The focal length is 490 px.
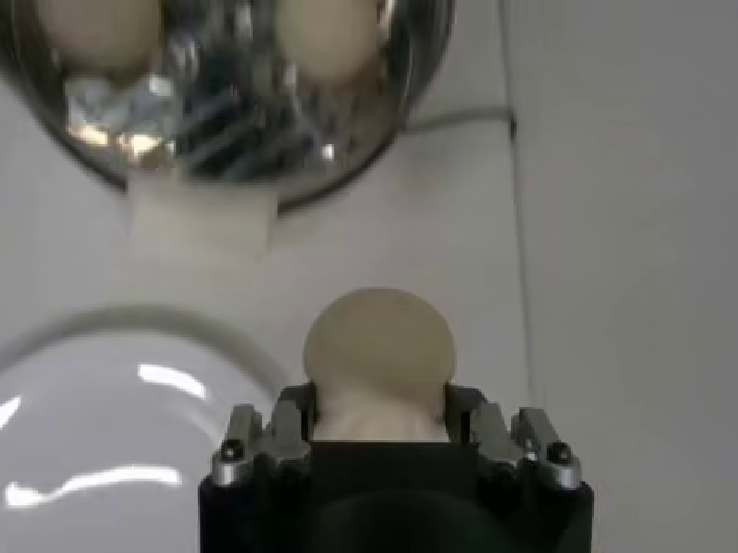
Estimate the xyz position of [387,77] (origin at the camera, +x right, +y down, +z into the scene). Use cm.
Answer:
(1.3, -15.0, 37.2)

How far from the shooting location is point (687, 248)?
1.128 feet

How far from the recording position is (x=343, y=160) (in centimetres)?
34.6

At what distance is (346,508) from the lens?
0.434 feet

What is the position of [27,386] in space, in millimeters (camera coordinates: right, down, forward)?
(-289, 93, 405)

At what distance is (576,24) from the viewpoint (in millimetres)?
469

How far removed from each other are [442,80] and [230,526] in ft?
1.731

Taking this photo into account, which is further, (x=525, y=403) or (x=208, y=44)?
(x=525, y=403)

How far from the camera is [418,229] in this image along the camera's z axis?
521mm

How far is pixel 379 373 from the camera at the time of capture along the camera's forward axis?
22.5 centimetres

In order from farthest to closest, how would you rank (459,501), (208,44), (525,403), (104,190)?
(525,403), (104,190), (208,44), (459,501)

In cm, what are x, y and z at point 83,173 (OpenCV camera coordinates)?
(-26.9, -9.7, 45.4)

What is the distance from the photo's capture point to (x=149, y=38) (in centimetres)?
33.2

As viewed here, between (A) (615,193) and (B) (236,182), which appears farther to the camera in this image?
(A) (615,193)

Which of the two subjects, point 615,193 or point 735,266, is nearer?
point 735,266

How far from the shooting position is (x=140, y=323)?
1.467ft

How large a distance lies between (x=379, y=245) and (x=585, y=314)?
206mm

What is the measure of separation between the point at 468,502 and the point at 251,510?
6.0cm

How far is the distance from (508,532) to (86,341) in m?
0.401

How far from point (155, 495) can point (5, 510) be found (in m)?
0.118

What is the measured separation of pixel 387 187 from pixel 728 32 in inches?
11.72

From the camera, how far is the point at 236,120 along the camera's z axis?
34.7 cm

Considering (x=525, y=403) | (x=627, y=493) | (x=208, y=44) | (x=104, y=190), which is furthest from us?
(x=525, y=403)
